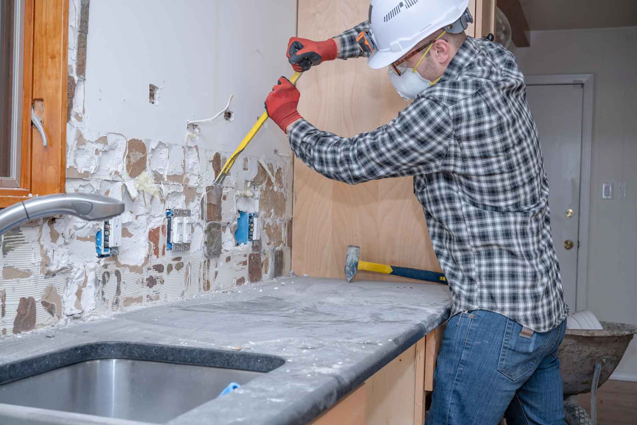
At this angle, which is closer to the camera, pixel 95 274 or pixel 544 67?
pixel 95 274

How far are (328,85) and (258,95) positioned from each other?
38cm

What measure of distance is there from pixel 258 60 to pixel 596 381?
1880 mm

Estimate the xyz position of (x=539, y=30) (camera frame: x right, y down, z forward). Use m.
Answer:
(1.67, -1.37, 4.39)

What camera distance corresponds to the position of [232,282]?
1969 mm

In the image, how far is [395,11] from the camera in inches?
61.4

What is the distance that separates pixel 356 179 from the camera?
1502mm

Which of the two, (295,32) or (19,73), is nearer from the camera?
(19,73)

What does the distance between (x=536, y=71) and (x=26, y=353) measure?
421 centimetres

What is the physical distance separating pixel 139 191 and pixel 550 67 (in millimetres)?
3762

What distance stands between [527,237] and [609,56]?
3435mm

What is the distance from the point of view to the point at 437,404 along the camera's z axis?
4.92ft

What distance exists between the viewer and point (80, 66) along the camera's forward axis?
132cm

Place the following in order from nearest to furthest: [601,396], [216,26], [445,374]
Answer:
[445,374]
[216,26]
[601,396]

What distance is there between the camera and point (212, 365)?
1.11 m

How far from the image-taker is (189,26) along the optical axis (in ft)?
5.63

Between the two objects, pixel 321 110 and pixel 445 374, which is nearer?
pixel 445 374

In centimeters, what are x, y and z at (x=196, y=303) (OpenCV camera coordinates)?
(-35, 26, 165)

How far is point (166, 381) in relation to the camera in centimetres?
116

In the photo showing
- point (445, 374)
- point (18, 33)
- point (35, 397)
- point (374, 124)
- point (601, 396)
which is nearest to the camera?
point (35, 397)

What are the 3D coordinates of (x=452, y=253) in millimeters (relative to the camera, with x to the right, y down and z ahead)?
(356, 109, 1541)

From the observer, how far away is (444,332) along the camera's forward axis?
1.59m

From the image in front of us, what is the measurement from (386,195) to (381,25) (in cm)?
82
